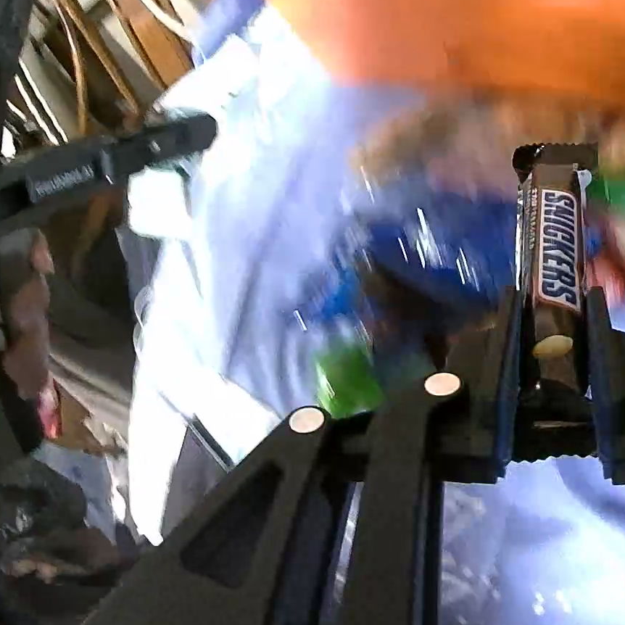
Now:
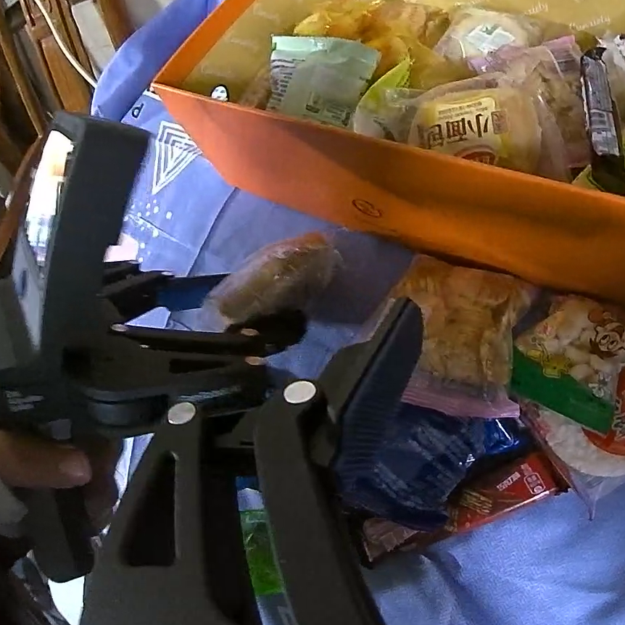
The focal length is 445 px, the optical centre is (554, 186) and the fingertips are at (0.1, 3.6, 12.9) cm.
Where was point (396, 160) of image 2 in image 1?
[475, 2]
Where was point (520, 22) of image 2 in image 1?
out of view
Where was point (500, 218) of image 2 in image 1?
[564, 41]
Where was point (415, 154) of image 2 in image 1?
out of view
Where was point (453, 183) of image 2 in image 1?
[522, 12]
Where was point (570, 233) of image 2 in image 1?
[622, 46]
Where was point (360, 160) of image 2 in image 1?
[446, 9]
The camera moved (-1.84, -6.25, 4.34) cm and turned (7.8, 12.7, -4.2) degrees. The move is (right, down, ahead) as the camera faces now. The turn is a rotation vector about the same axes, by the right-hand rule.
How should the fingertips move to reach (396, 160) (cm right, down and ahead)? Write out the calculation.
Match in image 1: (475, 2)
Lens distortion: too large to triangulate
Depth by eye ≈ 17.1 cm
Right of the camera ≈ -6.3 cm
Down from the camera ≈ -1.0 cm
From the fingertips = (right, down, depth) - fingertips = (-6.3, -1.0, 17.1) - (0.1, 3.6, 12.9) = (-6.4, -4.6, 4.2) cm
Between the fingers? no
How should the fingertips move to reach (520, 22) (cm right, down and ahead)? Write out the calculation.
Match in image 1: out of view, so can't triangulate
Depth by eye ≈ 32.5 cm
Right of the camera ≈ -2.6 cm
Down from the camera ≈ -12.6 cm
From the fingertips = (right, down, depth) - fingertips = (-2.6, -12.6, 32.5) - (0.1, 3.6, 12.9) = (-2.7, -16.2, 19.6) cm
Between the fingers? no
